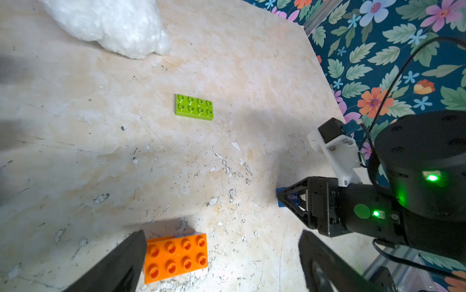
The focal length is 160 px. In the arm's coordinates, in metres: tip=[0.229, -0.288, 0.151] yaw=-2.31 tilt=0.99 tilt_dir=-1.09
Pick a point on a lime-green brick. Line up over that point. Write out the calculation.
Lime-green brick: pixel (191, 107)
Going straight down, the gripper lands at: (175, 233)
Error right in the picture ≈ 0.003 m
Error up in the picture ≈ 0.172 m
Picture right, in the arm's axes = (cos(yaw), sin(yaw)) = (cos(-2.31), sin(-2.31)) = (-0.674, -0.739)
Picture up, in the arm's axes = (-sin(yaw), cos(yaw)) = (0.739, -0.674)
Move = error right × picture right + error up × picture up = 0.003 × (-0.674, -0.739) + 0.172 × (0.739, -0.674) = (0.125, -0.118) m
Goal = tip + move = (0.229, -0.288) + (0.125, -0.118) = (0.354, -0.406) m
Distance to move = √(0.125² + (-0.118)²) = 0.172 m
Already lined up (within 0.02 m)? 0.172 ≥ 0.02, so no
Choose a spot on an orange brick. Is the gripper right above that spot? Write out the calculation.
Orange brick: pixel (175, 254)
Going straight down, the gripper lands at: (175, 233)
Error right in the picture ≈ -0.004 m
Error up in the picture ≈ -0.018 m
Picture right, in the arm's axes = (cos(yaw), sin(yaw)) = (cos(-2.31), sin(-2.31)) = (-0.674, -0.739)
Picture up, in the arm's axes = (-sin(yaw), cos(yaw)) = (0.739, -0.674)
Move = error right × picture right + error up × picture up = -0.004 × (-0.674, -0.739) + (-0.018) × (0.739, -0.674) = (-0.011, 0.015) m
Goal = tip + move = (0.229, -0.288) + (-0.011, 0.015) = (0.218, -0.273) m
Distance to move = √((-0.011)² + 0.015²) = 0.019 m
Lined up (within 0.02 m)? 0.019 < 0.02, so yes
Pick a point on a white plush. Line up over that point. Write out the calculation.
White plush: pixel (123, 23)
Going straight down, the gripper lands at: (175, 233)
Error right in the picture ≈ -0.100 m
Error up in the picture ≈ 0.208 m
Picture right, in the arm's axes = (cos(yaw), sin(yaw)) = (cos(-2.31), sin(-2.31)) = (-0.674, -0.739)
Picture up, in the arm's axes = (-sin(yaw), cos(yaw)) = (0.739, -0.674)
Move = error right × picture right + error up × picture up = -0.100 × (-0.674, -0.739) + 0.208 × (0.739, -0.674) = (0.221, -0.066) m
Goal = tip + move = (0.229, -0.288) + (0.221, -0.066) = (0.450, -0.354) m
Distance to move = √(0.221² + (-0.066)²) = 0.231 m
Already lined up (within 0.02 m)? 0.231 ≥ 0.02, so no
